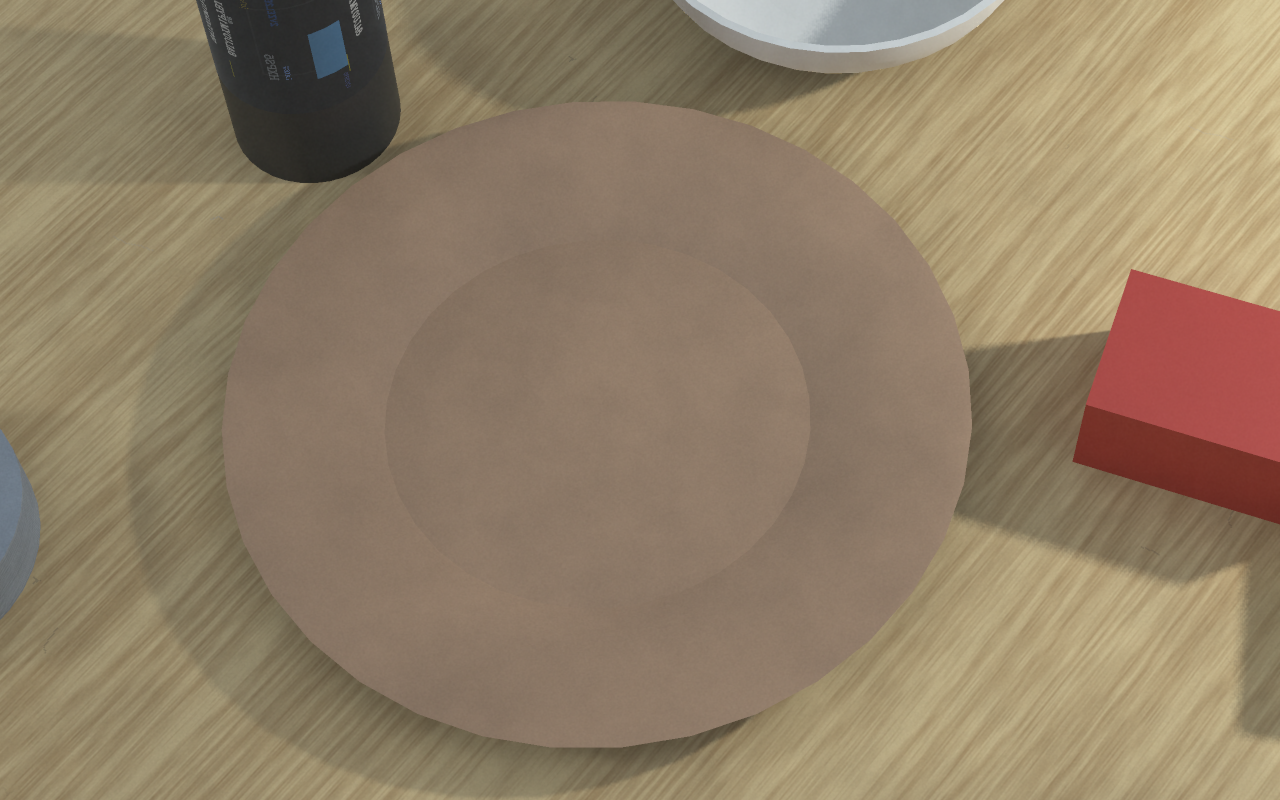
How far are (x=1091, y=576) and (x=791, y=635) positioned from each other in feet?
0.327

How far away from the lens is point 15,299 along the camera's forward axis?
855 millimetres

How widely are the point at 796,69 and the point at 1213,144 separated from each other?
0.148 m

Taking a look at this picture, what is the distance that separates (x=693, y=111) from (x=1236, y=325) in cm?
20.3

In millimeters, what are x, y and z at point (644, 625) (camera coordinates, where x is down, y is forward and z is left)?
(70, 776, -1)

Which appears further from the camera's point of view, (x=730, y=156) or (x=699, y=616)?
(x=730, y=156)

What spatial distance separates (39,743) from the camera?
0.770 meters

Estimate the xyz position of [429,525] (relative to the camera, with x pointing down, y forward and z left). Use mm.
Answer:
(40, 800, 68)

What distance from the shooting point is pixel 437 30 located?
35.77 inches

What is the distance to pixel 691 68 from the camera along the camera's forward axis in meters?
0.896

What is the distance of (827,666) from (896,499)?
6.3cm

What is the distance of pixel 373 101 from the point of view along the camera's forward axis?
2.811 ft

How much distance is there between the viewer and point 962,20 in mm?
845

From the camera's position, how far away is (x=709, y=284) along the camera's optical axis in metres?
0.843

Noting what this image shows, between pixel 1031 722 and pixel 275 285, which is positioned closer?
pixel 1031 722

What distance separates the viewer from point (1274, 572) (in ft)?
2.576

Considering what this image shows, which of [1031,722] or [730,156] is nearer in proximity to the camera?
[1031,722]

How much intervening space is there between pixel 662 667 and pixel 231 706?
135mm

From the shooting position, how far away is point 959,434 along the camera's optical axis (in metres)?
0.798

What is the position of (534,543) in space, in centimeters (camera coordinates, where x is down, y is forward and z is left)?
(4.6, 79.5, 3.4)

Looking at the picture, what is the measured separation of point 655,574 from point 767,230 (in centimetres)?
13.3
